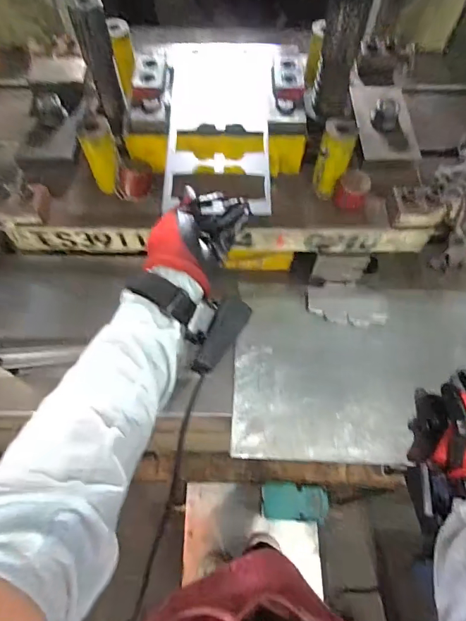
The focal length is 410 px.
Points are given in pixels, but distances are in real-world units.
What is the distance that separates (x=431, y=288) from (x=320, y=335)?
202 mm

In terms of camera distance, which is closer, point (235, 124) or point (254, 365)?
point (235, 124)

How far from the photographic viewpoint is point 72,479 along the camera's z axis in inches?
10.54

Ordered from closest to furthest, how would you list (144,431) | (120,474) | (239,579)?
(120,474) < (144,431) < (239,579)

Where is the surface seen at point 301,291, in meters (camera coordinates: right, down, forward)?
(0.107, -0.030, 0.638)

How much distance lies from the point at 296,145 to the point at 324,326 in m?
0.26

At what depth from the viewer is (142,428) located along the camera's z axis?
32.2cm

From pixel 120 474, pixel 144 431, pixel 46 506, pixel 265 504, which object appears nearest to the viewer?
pixel 46 506

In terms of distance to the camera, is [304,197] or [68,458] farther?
[304,197]

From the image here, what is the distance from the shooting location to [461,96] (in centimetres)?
86.8

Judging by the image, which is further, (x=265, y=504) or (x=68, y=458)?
(x=265, y=504)

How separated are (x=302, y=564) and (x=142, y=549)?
0.47m

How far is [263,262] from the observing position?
24.55 inches

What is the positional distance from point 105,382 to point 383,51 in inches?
26.74

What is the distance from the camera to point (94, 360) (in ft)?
1.03

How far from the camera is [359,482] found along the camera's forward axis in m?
1.24

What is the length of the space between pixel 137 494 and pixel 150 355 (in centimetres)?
106.8

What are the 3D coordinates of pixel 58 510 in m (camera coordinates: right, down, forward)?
(-0.109, 0.125, 0.259)

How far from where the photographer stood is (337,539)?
1.25m

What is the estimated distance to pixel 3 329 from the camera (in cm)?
51.8

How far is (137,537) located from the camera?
3.957 feet

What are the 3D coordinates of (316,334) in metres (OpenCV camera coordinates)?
(0.126, 0.035, 0.613)

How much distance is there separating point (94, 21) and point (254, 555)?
85.9cm
